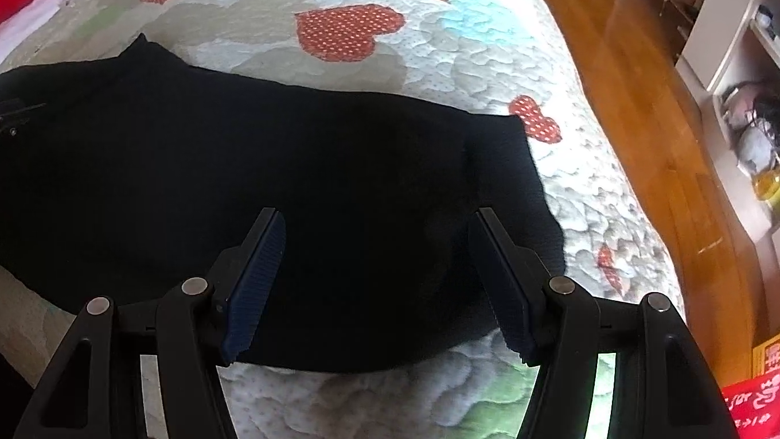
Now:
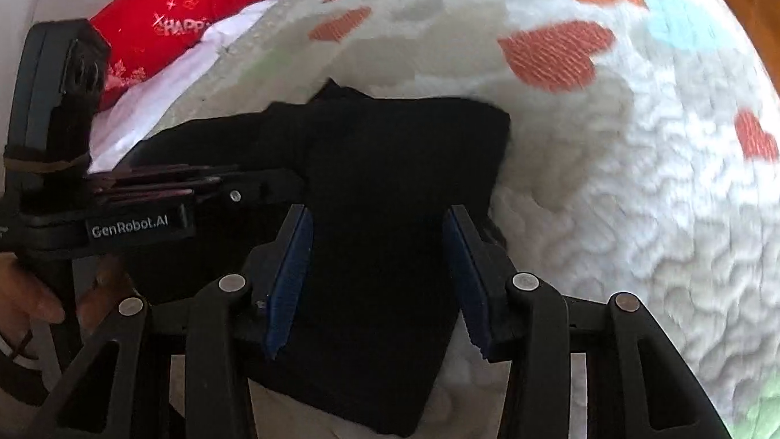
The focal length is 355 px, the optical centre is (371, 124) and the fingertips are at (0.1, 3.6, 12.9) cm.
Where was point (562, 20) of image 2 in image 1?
[359, 2]
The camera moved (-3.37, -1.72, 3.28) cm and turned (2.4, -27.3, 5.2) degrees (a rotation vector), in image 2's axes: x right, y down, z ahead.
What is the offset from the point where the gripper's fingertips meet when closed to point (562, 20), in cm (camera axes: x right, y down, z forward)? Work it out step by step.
In image 1: (359, 2)
Lens distortion: too large to triangulate
Depth ≈ 25.9 cm
Right of the camera ≈ 16.1 cm
Down from the camera ≈ -8.8 cm
Offset = (right, down, depth) - fingertips = (16.1, -8.8, 25.9) - (0.1, 3.6, 12.9) = (16.0, -12.4, 13.0) cm
Between the fingers? no
